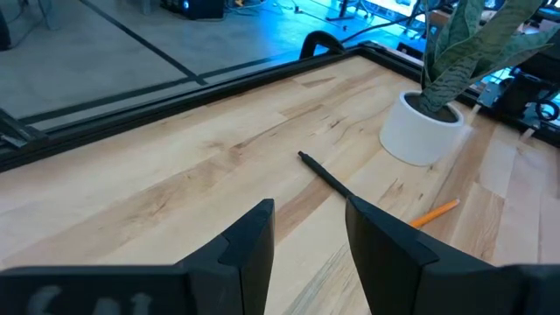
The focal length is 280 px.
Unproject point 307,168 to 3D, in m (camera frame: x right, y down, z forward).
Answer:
(0.031, 0.010, 0.363)

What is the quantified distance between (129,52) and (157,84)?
23.07 inches

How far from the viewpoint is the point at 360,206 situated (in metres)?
0.095

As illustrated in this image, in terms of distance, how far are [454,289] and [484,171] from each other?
49.3 centimetres

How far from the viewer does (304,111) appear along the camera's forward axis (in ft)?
1.545

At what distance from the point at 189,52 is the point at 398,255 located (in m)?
2.909

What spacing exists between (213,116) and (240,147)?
7.6 cm

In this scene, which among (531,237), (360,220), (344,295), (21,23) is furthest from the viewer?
(21,23)

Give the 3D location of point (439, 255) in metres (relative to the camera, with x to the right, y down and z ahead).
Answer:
(0.034, 0.021, 0.062)

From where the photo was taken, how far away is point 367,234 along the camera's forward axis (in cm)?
8.4

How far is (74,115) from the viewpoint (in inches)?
64.52

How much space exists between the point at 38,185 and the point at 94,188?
0.047m

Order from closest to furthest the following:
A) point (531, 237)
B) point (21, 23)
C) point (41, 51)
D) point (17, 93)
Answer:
point (531, 237)
point (17, 93)
point (41, 51)
point (21, 23)

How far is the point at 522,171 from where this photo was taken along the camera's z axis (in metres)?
0.473

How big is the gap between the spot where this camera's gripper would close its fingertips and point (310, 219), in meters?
0.198

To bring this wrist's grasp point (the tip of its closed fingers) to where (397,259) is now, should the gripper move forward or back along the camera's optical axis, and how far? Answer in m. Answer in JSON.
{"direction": "back", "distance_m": 0.042}

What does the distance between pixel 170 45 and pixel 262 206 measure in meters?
2.961

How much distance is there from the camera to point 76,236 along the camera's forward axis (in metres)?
0.235

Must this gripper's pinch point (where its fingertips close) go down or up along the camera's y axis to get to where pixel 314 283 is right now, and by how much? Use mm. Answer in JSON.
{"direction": "down", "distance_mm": 89}

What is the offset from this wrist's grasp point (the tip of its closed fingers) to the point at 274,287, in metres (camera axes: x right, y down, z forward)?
(-0.017, 0.088, 0.130)

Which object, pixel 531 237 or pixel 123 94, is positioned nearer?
pixel 531 237

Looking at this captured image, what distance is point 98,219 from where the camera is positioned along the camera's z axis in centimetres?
25.1

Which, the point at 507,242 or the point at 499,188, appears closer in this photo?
the point at 507,242

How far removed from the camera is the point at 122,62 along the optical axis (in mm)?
2224

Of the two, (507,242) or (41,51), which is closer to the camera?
(507,242)

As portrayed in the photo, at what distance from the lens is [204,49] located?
8.985 ft

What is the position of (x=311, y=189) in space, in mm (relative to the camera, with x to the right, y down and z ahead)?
(33, 34, 335)
